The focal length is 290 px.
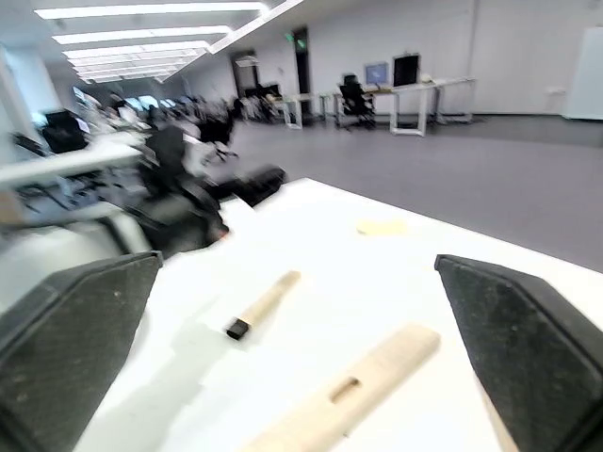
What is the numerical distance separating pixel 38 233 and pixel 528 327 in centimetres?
29.9

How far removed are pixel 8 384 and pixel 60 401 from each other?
1.3cm

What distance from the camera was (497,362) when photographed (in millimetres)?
70

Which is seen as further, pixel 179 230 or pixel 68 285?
pixel 179 230

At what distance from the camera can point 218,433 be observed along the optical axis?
0.236 m

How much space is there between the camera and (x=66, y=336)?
6.3 cm

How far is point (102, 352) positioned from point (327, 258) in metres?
0.400

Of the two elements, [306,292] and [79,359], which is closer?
[79,359]

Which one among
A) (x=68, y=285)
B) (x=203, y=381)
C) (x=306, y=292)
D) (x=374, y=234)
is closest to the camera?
(x=68, y=285)

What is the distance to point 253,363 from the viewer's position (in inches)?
11.74

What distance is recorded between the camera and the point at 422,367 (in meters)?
0.268

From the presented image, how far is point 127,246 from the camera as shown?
0.789 feet

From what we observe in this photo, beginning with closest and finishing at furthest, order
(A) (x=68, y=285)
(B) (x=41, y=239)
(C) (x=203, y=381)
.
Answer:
1. (A) (x=68, y=285)
2. (B) (x=41, y=239)
3. (C) (x=203, y=381)

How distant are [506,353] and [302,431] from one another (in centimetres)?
19.9

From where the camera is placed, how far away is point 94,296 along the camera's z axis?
0.071 metres

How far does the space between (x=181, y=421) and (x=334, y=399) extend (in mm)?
135

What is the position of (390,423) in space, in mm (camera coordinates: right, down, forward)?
(72, 143, 226)

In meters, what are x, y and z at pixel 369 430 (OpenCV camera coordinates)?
(0.054, 0.146, 0.222)

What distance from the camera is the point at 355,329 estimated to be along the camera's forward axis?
32.3 centimetres

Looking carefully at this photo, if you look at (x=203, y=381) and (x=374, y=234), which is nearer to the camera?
(x=203, y=381)

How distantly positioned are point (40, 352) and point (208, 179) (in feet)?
0.887

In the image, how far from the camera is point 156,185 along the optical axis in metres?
0.272

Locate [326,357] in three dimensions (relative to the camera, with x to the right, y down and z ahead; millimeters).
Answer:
(27, 118, 293)
